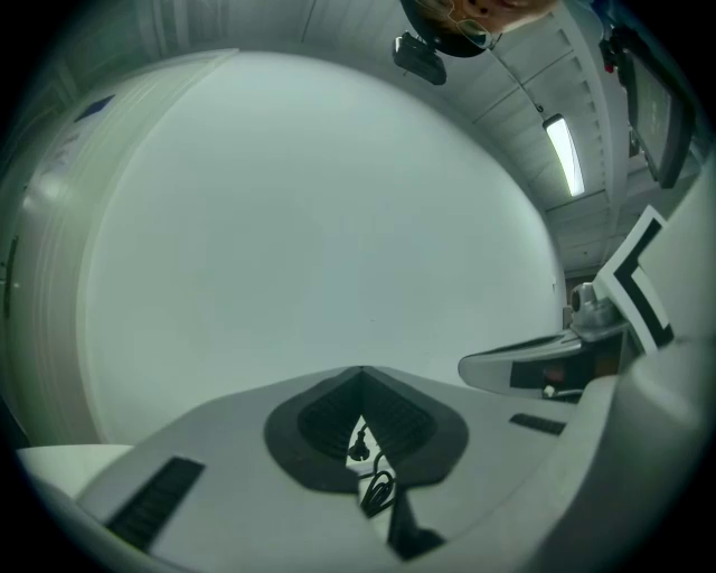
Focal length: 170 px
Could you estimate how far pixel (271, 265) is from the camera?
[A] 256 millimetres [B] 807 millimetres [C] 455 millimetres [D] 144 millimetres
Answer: [A]
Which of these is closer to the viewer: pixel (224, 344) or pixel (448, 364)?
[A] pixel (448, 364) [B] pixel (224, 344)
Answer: [B]
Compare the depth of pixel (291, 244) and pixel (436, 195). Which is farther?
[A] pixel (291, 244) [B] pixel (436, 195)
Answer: [B]
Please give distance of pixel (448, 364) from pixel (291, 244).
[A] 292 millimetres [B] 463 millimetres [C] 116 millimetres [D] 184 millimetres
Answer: [B]
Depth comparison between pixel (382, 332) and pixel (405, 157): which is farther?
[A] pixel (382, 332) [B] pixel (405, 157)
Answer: [B]
